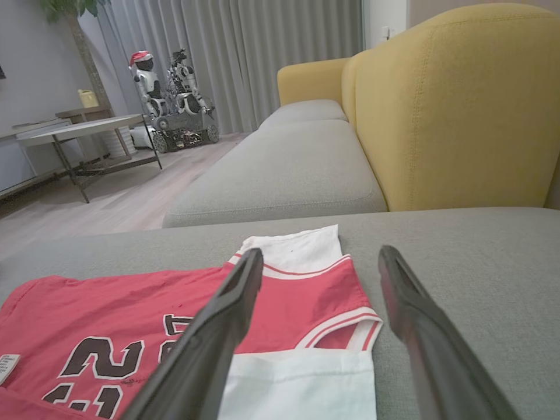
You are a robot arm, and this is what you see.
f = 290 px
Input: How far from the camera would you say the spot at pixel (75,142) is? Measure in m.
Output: 2.781 meters
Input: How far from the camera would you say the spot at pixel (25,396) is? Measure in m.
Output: 0.252 meters
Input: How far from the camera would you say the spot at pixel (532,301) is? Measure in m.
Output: 0.242 meters
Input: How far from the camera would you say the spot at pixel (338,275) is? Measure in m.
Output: 0.290 meters
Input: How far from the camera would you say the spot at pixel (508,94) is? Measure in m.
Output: 0.451 meters
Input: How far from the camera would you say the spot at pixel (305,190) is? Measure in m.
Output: 0.691 meters
